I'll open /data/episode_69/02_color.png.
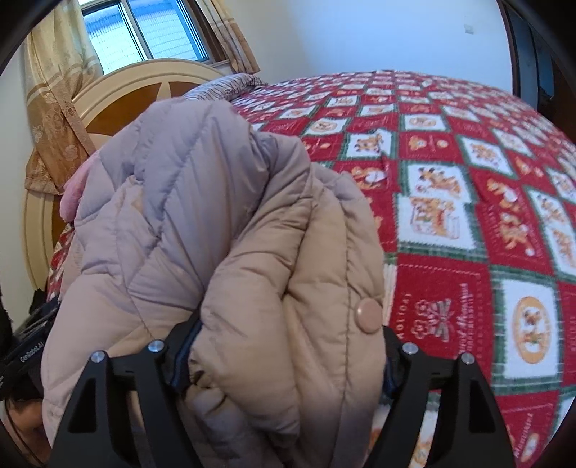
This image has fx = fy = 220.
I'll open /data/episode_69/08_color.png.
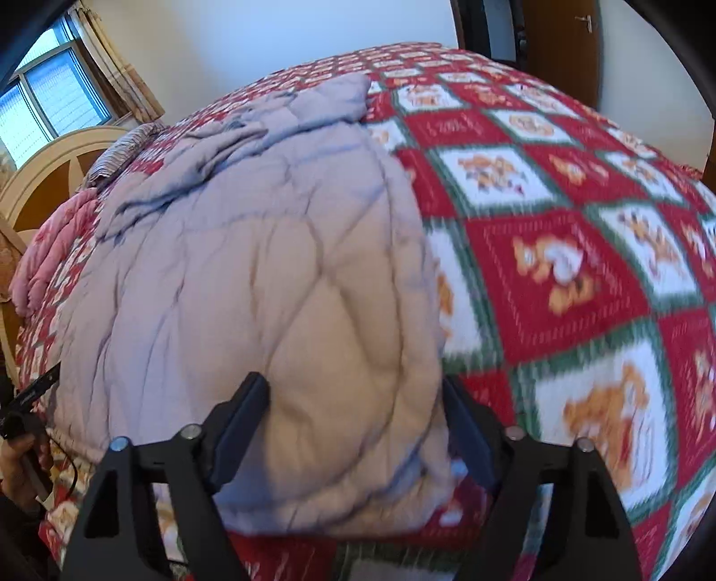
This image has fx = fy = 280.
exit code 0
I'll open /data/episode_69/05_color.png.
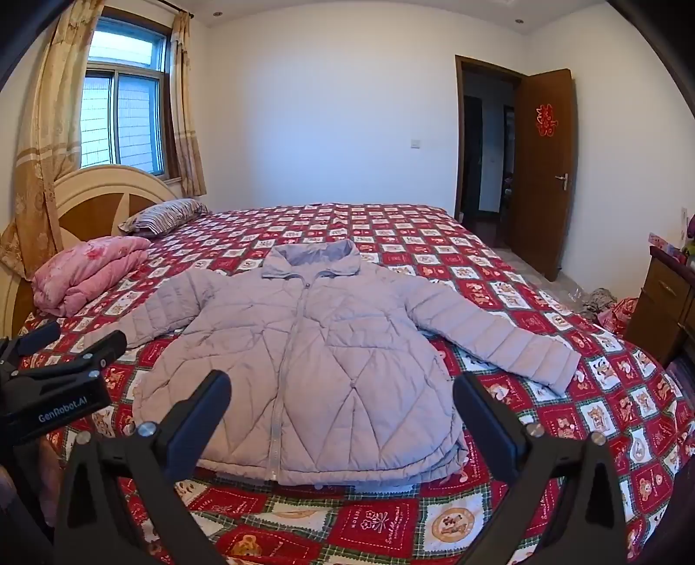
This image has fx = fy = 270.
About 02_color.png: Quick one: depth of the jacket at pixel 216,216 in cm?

Depth: 10.0 cm.

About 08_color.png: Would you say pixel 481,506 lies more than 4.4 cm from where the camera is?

Yes

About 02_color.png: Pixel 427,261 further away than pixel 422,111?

No

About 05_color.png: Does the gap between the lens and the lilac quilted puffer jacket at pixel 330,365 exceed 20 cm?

Yes

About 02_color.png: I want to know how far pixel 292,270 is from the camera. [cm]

Maybe 9.4 cm.

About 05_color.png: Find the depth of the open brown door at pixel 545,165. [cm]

It's about 169.2 cm away.

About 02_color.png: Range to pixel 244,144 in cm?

About 9.8 cm.

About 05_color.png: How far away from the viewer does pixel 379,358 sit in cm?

Approximately 36.8 cm.

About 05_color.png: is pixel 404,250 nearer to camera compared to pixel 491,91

Yes

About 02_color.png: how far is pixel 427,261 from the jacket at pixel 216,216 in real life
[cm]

About 14.9 cm.

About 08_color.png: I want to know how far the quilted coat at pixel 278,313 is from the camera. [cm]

That's 12.7 cm.

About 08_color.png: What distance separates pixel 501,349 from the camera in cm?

Estimated at 11.6 cm.

